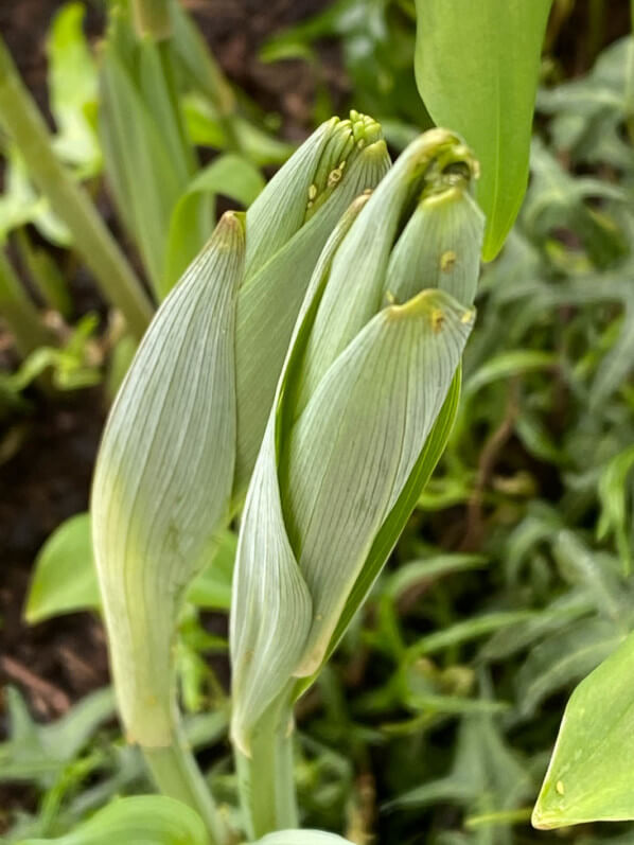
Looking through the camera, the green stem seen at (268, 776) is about 276 mm away.
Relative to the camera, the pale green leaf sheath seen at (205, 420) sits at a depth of 232 mm.
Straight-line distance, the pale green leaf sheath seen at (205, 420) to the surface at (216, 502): 19 mm.
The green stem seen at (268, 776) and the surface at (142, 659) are 34 mm apart.
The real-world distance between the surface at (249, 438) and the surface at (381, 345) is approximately 51 mm.
